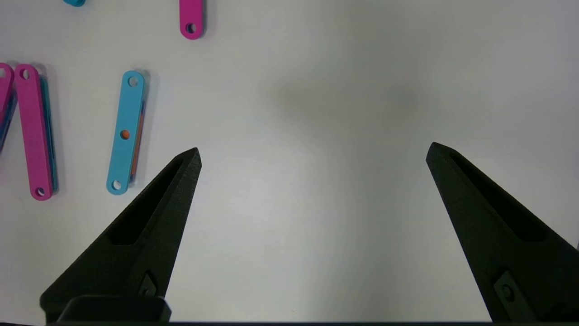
Prompt: How far back from the lens is pixel <217, 228>, in millimeters? No need to be exact.
Response: 303

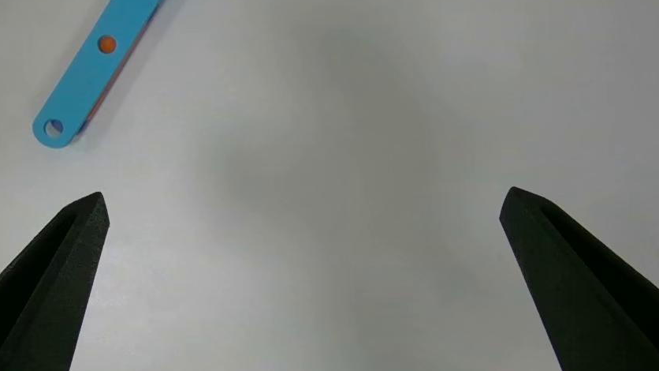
Prompt: How far back from the lens is pixel <545, 253>, in millimeters? No need to be exact.
Response: 108

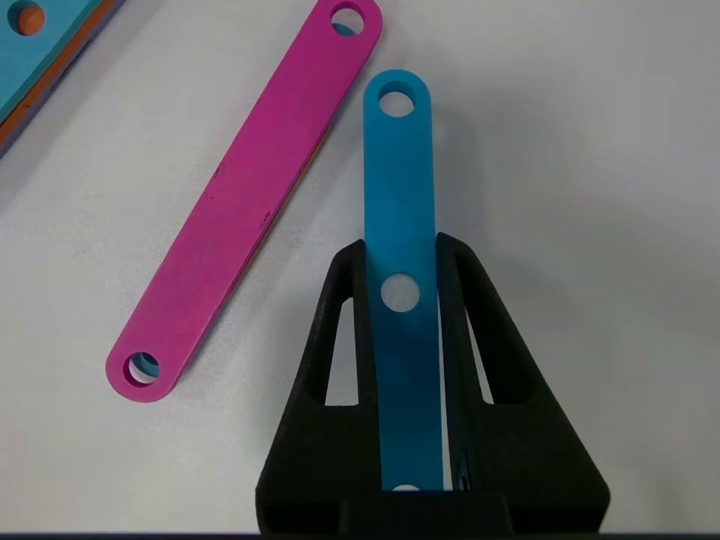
Prompt: How far back from the lens is pixel <34, 48>, in millimeters? No need to be exact.
Response: 130

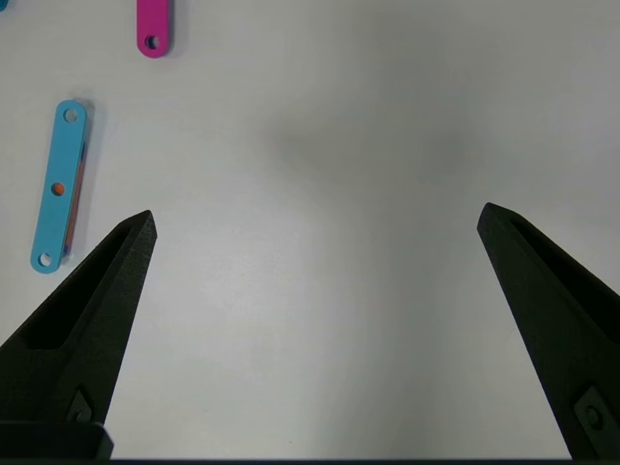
Prompt: How far back from the lens is pixel <358, 386>, in millimeters? No need to be exact.
Response: 312

